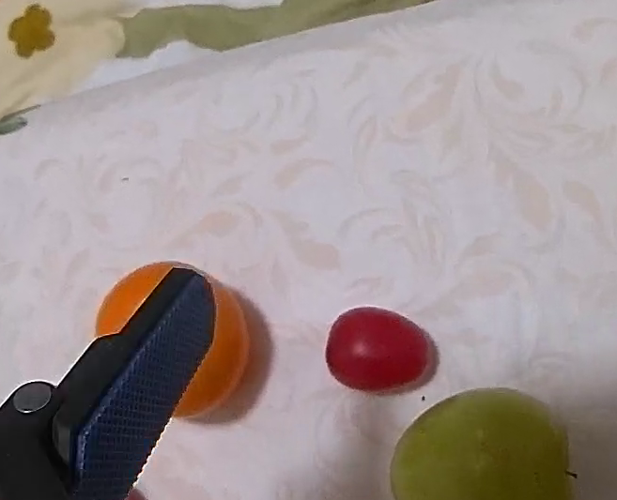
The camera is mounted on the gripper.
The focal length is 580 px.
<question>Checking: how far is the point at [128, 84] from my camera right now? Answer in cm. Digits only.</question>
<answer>31.0</answer>
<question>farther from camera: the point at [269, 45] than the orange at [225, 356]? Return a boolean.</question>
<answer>True</answer>
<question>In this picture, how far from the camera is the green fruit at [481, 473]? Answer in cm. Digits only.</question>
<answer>14.2</answer>
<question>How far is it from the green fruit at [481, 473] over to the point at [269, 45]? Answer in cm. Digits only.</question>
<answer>23.4</answer>
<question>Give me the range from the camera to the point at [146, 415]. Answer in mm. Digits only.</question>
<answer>94</answer>
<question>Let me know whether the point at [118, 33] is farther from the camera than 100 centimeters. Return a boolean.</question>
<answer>False</answer>
